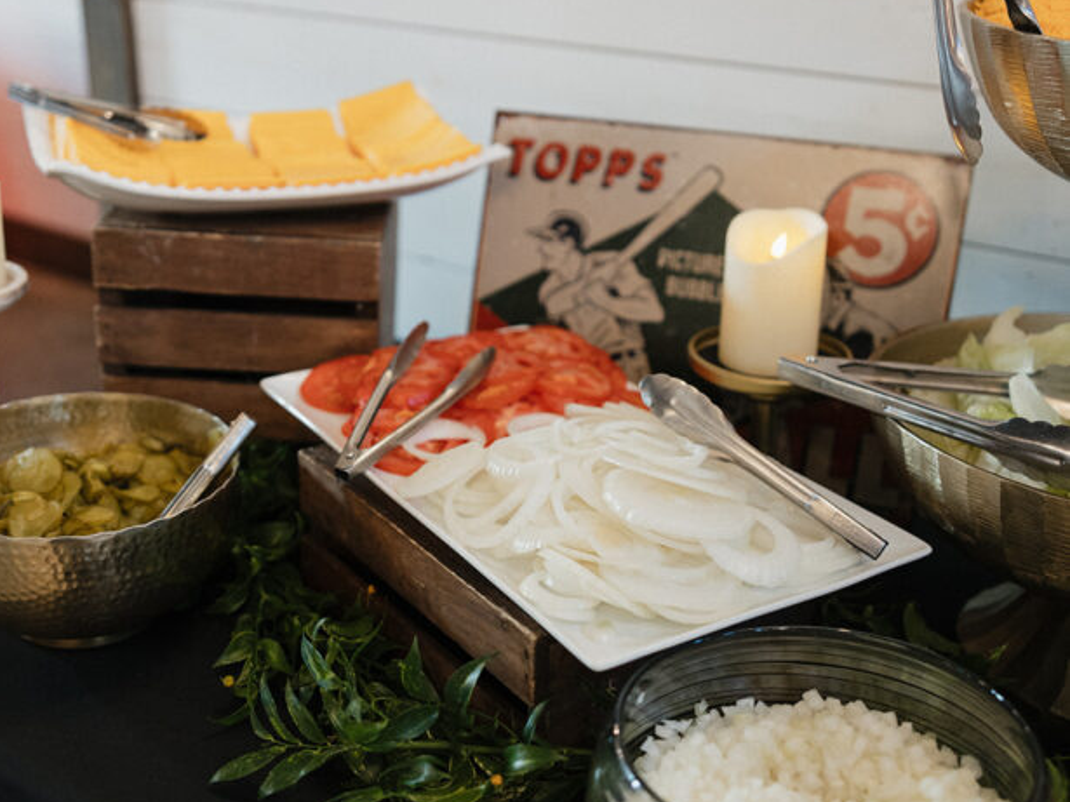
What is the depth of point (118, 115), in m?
1.173
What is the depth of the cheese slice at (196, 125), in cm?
124.9
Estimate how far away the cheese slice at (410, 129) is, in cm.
121.7
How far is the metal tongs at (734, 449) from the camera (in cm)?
79.7
